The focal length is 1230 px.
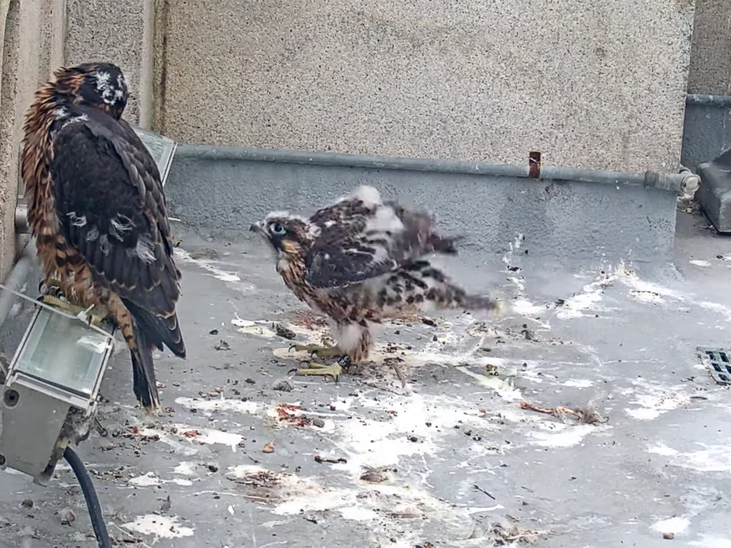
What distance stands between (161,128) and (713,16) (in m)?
3.94

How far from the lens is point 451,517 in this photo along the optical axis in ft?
12.2

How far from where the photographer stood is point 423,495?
3.84 metres

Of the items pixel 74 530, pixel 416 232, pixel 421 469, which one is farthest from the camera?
pixel 416 232

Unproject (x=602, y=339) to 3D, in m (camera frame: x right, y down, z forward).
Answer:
(1.06, 0.30, 5.53)

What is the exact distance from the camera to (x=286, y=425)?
432 cm

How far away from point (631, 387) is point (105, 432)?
6.96 feet

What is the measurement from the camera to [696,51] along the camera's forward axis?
8.39 meters

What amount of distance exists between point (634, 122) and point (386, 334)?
7.02 ft

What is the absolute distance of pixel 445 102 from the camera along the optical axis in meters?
6.62

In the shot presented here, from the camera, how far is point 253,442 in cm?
416

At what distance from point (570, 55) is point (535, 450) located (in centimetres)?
298

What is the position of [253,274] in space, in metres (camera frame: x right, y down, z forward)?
(-0.56, 0.00, 6.16)

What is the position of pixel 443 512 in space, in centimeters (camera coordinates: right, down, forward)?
(24, 73, 374)

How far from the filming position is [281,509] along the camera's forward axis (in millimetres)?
3672

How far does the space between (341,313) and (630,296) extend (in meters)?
2.03

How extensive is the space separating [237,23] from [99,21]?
0.80m

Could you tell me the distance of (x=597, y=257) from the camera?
6737mm

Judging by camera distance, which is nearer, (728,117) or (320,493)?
(320,493)

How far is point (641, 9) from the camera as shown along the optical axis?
21.5 feet

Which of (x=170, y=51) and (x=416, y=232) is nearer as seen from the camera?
(x=416, y=232)

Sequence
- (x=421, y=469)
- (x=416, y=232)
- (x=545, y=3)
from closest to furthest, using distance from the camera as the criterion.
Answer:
1. (x=421, y=469)
2. (x=416, y=232)
3. (x=545, y=3)

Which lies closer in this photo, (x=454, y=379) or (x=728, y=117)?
(x=454, y=379)
